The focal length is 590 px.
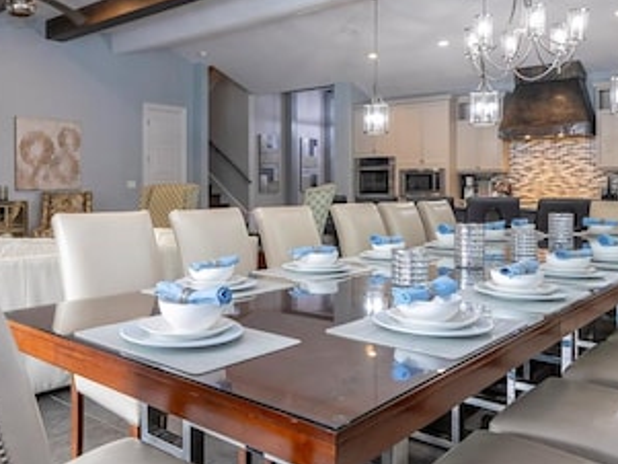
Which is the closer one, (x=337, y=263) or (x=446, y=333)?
(x=446, y=333)

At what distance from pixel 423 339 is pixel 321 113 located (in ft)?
33.2

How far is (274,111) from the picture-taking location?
10.5m

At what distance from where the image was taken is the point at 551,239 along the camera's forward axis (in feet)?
9.49

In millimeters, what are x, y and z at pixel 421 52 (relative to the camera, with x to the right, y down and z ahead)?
(1402, -2333, 7803)

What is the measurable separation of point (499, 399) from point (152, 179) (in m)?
6.66

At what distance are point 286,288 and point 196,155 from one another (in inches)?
300

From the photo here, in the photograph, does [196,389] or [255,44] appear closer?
[196,389]

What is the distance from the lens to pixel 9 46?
6.76 meters

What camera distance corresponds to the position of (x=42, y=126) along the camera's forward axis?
7.11 m

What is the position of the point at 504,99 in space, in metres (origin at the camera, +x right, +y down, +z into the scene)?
(2.46, -1.74, 8.07)

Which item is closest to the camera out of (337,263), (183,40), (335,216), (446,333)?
(446,333)

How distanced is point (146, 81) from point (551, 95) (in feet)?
17.8

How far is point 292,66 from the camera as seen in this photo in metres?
8.71

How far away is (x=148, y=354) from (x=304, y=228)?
1.94 m

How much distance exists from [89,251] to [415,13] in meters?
5.79

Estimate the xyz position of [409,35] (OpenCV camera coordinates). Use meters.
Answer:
(1.19, -2.43, 7.42)

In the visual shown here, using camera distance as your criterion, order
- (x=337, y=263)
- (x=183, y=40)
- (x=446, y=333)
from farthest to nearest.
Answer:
(x=183, y=40), (x=337, y=263), (x=446, y=333)

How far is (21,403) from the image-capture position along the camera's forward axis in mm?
756

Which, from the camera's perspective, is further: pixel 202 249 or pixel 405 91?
pixel 405 91

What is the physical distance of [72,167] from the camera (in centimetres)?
747

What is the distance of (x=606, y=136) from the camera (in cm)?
788

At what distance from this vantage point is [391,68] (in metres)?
8.41
